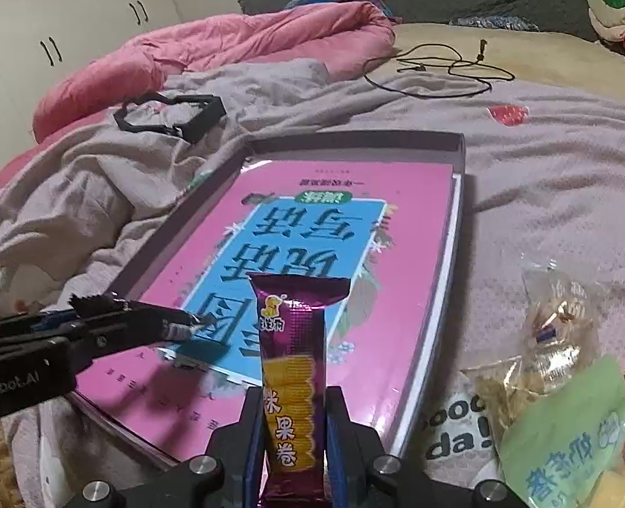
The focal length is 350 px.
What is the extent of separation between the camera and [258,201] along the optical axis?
31.8 cm

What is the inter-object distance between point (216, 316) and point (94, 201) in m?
0.249

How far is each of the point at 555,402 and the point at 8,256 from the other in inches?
18.34

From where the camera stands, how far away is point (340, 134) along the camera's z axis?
1.079ft

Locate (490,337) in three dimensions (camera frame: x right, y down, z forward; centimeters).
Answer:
(9.3, 4.1, 16.3)

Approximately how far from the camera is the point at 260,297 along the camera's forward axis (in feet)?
0.344

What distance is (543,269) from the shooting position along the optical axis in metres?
0.167

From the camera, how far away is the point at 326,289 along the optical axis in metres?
0.106

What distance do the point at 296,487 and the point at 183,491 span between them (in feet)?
0.151

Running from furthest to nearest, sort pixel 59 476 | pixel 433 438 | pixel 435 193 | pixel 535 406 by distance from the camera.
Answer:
pixel 435 193 → pixel 59 476 → pixel 433 438 → pixel 535 406

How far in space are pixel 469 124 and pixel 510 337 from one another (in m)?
0.288

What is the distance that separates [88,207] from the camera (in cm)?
34.2

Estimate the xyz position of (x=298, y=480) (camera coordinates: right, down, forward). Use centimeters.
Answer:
(-0.4, 7.0, 9.3)

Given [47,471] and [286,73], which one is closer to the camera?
[47,471]

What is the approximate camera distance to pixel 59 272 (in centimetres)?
33.3

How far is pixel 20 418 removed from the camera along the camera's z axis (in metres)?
0.200

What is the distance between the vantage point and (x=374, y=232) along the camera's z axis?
24.5cm

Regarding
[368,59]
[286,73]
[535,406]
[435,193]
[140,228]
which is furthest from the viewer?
[368,59]

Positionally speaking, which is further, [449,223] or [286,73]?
[286,73]

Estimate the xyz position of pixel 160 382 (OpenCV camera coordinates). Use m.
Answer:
(-0.093, 0.076, 0.190)

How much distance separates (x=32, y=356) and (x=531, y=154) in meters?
0.377

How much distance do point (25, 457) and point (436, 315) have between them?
331 millimetres

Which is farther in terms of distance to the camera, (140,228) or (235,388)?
(140,228)
